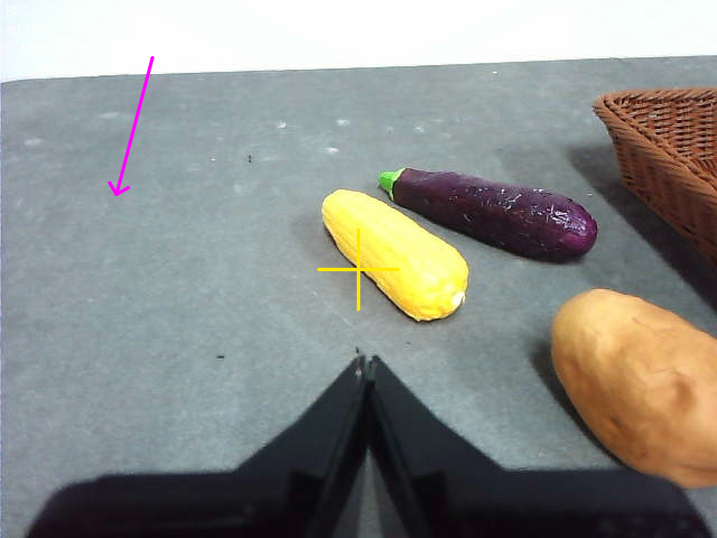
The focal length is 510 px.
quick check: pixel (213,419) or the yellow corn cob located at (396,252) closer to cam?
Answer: pixel (213,419)
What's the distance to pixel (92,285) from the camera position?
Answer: approx. 0.317 m
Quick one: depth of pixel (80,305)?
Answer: approx. 0.301 m
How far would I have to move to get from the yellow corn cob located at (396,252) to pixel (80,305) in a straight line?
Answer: approx. 0.188 m
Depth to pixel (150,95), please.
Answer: approx. 0.598 m
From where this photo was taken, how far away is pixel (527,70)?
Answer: approx. 0.690 m
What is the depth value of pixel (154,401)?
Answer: approx. 0.246 m
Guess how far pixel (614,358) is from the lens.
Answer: approx. 0.205 m
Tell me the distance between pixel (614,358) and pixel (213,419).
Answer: approx. 0.177 m
